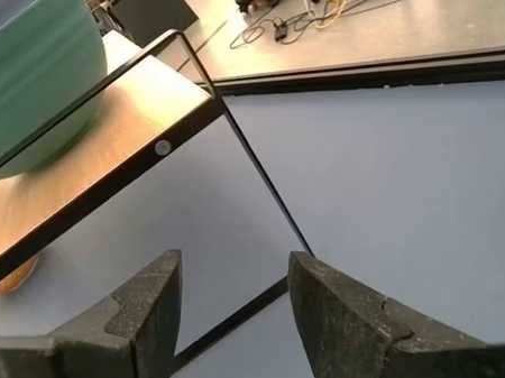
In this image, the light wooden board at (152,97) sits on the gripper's left.
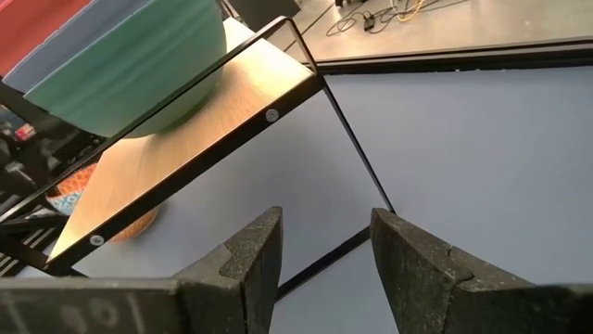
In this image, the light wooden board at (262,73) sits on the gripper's left.
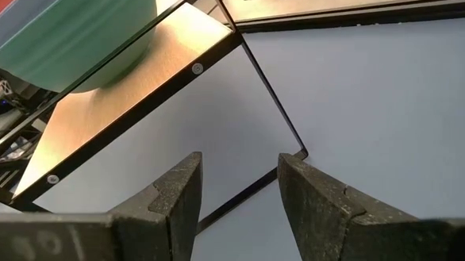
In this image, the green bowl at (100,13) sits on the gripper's left.
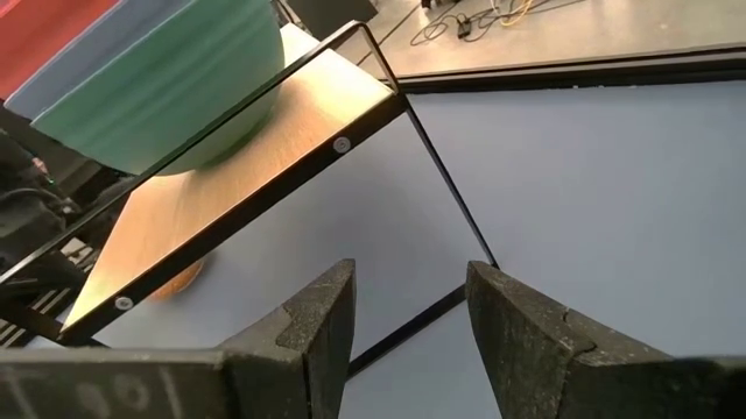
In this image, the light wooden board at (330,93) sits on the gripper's left.
